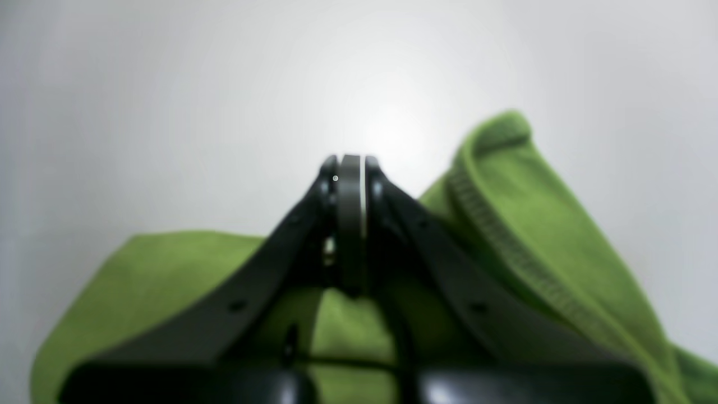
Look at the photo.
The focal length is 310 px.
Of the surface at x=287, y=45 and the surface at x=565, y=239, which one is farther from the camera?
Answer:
The surface at x=287, y=45
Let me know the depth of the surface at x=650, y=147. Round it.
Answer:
14 centimetres
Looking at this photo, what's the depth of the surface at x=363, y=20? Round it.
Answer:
16 centimetres
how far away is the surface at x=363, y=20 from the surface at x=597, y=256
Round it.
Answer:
15 centimetres
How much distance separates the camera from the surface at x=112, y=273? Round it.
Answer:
12 centimetres
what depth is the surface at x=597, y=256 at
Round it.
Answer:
12 centimetres
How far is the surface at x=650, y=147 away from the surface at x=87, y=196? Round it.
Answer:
25 centimetres
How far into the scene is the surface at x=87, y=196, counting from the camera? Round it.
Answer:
14 centimetres
